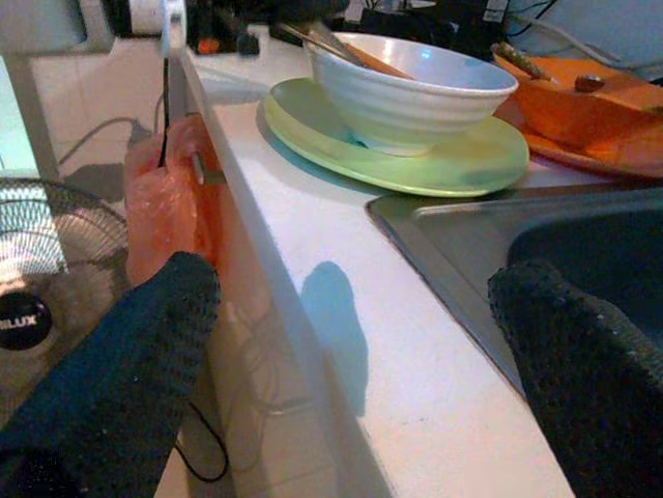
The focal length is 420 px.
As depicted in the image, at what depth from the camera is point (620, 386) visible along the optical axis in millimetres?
62

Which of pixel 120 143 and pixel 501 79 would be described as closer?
pixel 501 79

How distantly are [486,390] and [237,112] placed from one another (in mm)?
304

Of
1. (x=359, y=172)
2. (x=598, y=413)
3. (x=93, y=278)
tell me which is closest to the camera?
(x=598, y=413)

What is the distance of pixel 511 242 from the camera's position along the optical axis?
0.833 feet

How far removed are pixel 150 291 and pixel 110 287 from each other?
2.517 ft

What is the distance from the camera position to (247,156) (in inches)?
11.73

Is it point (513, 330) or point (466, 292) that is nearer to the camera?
point (513, 330)

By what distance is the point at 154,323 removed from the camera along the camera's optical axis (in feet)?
0.225

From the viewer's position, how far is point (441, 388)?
154mm

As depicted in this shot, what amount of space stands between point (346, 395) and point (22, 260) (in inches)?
32.07

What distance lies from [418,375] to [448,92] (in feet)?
0.547

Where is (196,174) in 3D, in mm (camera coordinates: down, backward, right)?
(-74, -464, -145)

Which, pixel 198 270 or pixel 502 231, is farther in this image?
pixel 502 231

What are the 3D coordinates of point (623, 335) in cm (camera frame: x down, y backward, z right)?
(1.5, -6.5, 4.7)

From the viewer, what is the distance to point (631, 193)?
1.112ft

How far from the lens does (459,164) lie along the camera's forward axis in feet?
1.007

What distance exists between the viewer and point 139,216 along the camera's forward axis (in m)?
0.511

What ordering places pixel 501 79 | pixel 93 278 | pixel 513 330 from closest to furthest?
1. pixel 513 330
2. pixel 501 79
3. pixel 93 278

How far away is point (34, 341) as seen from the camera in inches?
26.60

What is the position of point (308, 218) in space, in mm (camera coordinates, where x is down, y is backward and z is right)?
(-13, -241, -11)
